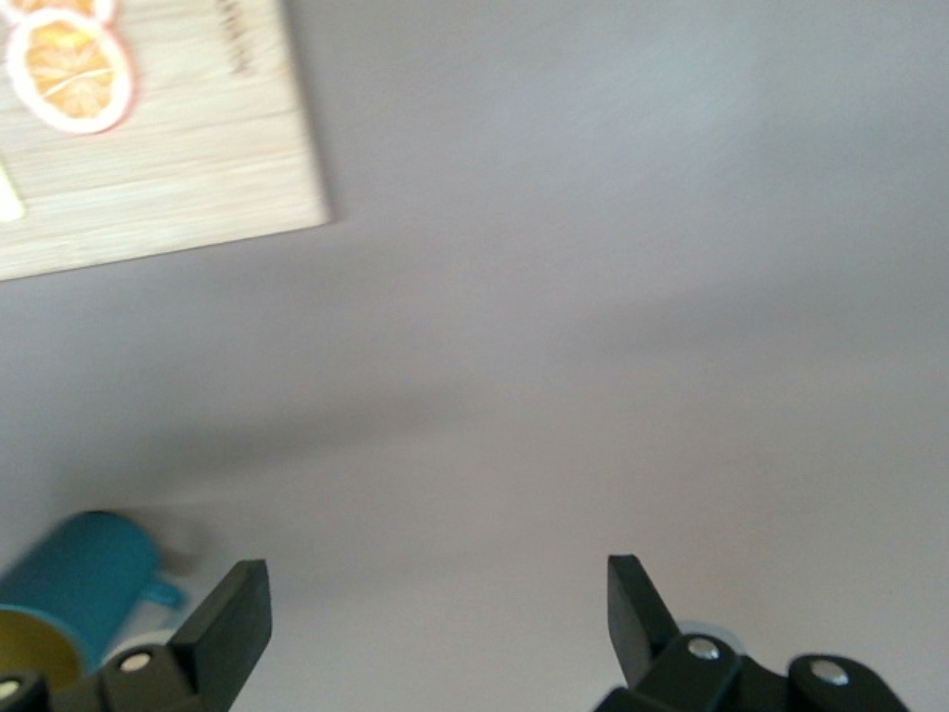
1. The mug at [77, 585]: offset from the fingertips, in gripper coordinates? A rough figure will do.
The fingertips will meet the mug at [77, 585] after a gripper-frame move of 22 cm left, 9 cm down and 15 cm forward.
